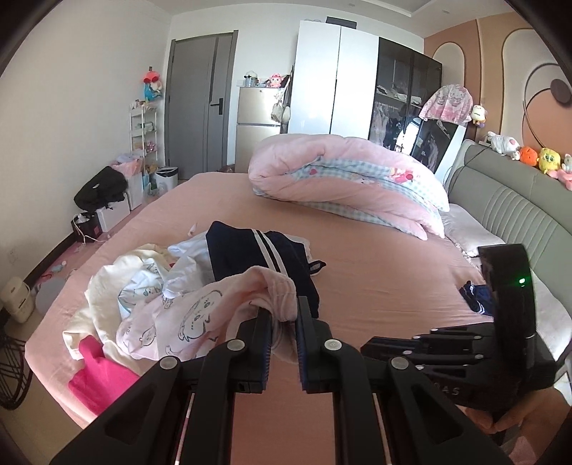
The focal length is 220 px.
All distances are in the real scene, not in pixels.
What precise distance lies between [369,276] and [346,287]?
0.303ft

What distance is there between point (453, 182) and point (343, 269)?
1.302 meters

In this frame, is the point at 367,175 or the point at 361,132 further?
the point at 361,132

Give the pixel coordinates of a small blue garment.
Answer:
(475, 297)

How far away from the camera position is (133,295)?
12.85 inches

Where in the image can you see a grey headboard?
(518, 200)

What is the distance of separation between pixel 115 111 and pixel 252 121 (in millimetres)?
1306

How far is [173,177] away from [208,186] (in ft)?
3.511

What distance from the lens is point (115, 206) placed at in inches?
52.25

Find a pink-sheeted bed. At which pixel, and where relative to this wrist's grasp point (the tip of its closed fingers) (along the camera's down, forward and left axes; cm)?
(375, 279), offset (5.9, 41.4, -24.5)

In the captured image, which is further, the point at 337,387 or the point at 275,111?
the point at 275,111

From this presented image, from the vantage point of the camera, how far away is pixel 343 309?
44.8 centimetres

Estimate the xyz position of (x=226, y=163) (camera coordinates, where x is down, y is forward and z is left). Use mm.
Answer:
(-897, 2287, 631)

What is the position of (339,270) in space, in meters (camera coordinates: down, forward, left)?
(0.069, 0.567, -0.147)

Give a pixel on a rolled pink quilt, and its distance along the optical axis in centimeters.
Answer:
(339, 172), 77.3 centimeters

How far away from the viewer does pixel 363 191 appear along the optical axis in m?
0.754

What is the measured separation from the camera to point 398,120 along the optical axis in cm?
160.5

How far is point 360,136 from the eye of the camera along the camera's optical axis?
1680 mm

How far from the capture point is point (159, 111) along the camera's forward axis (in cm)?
182.1

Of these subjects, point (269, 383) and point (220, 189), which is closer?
point (269, 383)

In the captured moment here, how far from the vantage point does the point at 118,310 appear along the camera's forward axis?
0.291 m
